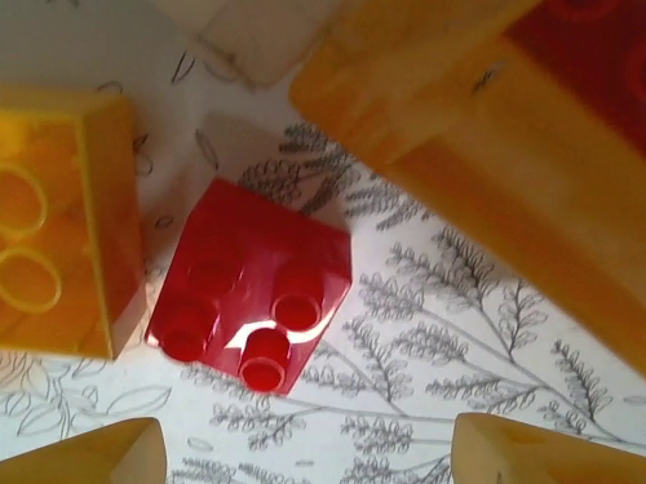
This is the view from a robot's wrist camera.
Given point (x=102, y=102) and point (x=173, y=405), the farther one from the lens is point (x=173, y=405).
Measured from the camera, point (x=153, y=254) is 111 mm away.
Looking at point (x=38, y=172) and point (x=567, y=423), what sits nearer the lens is point (x=38, y=172).
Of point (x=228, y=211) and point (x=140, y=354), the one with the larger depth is point (x=140, y=354).
